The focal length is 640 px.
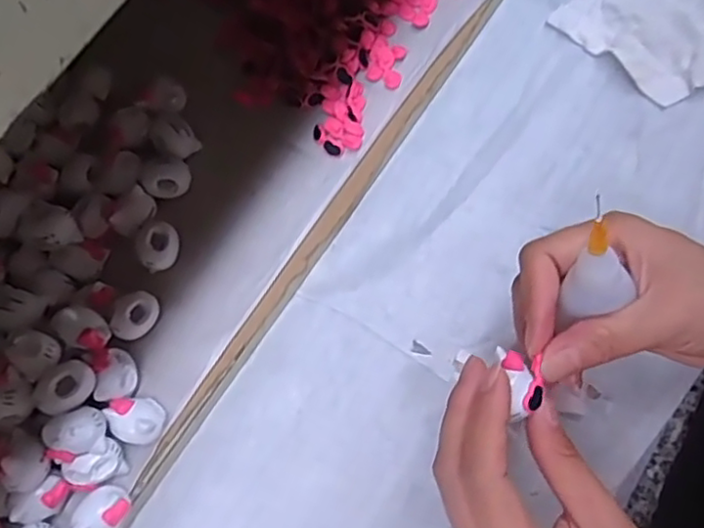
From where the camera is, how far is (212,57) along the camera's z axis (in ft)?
1.260

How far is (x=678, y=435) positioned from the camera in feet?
0.989

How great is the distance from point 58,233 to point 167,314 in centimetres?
6.5

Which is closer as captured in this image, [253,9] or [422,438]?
[422,438]

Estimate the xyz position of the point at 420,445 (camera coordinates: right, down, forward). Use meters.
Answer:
(0.035, 0.090, 0.312)

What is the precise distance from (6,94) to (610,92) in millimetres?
323

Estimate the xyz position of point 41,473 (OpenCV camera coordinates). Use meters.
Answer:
(-0.135, 0.093, 0.292)

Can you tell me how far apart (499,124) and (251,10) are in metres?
0.159

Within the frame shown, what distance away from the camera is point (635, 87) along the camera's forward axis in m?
0.359

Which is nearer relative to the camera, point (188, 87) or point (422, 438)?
point (422, 438)

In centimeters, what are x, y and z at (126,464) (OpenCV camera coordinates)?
(-10.6, 9.6, 31.3)

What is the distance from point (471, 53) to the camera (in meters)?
0.385

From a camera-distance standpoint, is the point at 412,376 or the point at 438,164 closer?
the point at 412,376

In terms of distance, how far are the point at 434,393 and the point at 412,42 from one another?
202 millimetres

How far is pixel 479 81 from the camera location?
0.378 meters

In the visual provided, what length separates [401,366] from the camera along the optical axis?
326 millimetres

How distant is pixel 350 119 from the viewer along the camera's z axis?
0.357 meters

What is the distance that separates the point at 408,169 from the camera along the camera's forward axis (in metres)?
0.362

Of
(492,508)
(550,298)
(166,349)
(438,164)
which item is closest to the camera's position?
(492,508)

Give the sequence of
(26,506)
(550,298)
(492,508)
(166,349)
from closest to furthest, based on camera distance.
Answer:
(492,508) → (550,298) → (26,506) → (166,349)

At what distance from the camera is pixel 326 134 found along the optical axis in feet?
1.167

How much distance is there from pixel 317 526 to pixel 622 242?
0.636ft

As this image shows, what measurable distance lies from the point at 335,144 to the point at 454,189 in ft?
0.230
